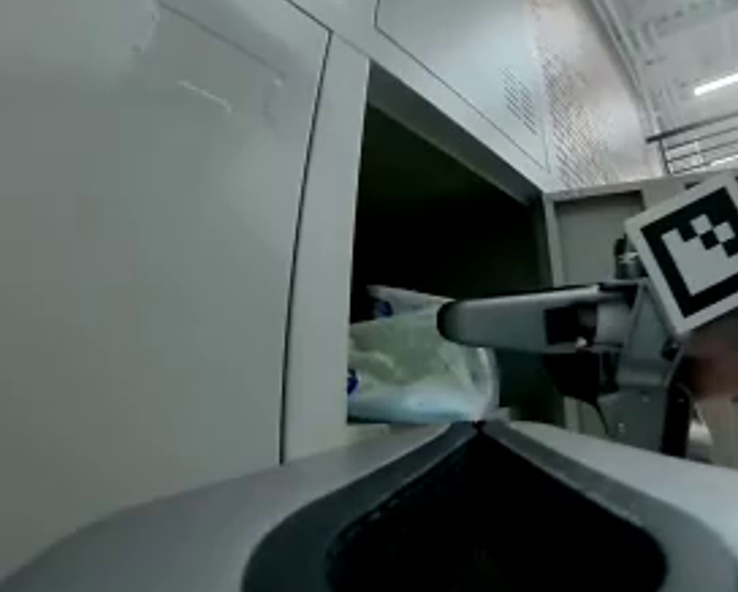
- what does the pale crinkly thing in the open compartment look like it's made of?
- it looks like thin, see-through plastic.
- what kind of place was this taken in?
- it's indoors, right up close to some pale lockers or cabinets with one compartment open.
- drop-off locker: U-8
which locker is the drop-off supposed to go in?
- it should go in locker U-8.
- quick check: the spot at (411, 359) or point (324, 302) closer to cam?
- point (324, 302)
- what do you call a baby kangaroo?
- a joey
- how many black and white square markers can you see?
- just one
